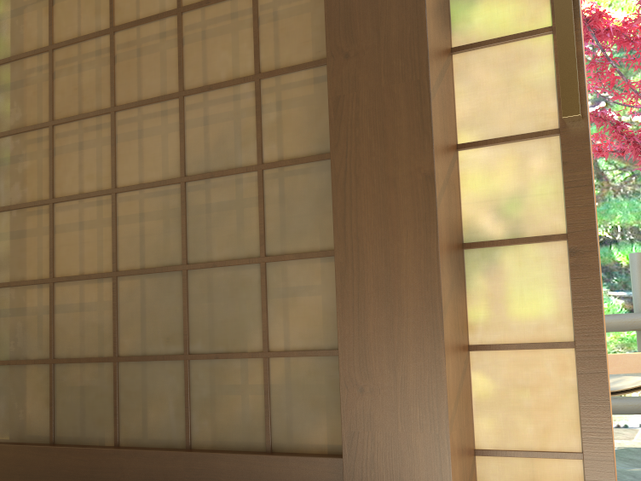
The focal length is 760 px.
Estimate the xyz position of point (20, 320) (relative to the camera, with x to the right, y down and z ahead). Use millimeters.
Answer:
(-953, 253, 2382)

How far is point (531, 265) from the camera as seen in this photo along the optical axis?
180 centimetres

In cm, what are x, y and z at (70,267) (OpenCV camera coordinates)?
(-77, 8, 231)

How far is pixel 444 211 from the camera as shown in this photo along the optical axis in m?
1.75

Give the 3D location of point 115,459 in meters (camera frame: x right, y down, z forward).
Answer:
(-0.58, 0.61, 2.10)

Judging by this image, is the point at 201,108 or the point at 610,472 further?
the point at 201,108

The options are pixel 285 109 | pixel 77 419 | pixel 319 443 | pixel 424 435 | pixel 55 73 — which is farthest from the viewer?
pixel 55 73

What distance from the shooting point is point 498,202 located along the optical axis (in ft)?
6.07

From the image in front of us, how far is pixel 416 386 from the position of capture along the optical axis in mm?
1682

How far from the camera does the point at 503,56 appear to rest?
1.88 metres

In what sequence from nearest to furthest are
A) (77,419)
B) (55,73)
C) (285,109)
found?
(285,109) → (77,419) → (55,73)

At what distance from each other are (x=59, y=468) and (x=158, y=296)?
1.96 ft

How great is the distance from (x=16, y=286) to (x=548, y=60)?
1.72 meters

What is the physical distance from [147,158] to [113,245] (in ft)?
0.91

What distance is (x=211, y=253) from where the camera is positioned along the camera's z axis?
2.08m

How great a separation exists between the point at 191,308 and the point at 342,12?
2.89 feet

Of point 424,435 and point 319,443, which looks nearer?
point 424,435

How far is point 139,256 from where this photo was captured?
2193 mm

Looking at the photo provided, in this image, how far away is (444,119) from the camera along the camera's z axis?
5.98 ft

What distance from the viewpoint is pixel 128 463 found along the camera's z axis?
207 cm

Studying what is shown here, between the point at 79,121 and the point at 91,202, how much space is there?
265 millimetres

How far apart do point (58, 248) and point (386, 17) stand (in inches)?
48.7

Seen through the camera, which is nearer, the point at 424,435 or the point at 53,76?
the point at 424,435
